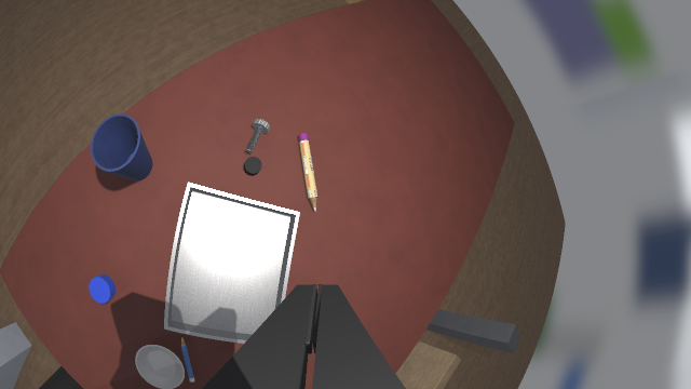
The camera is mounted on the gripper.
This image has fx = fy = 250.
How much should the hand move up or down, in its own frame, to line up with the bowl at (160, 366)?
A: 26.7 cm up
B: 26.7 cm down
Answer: B
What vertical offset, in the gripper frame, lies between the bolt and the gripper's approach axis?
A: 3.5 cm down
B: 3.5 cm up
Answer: B
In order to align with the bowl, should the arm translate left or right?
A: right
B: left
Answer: B
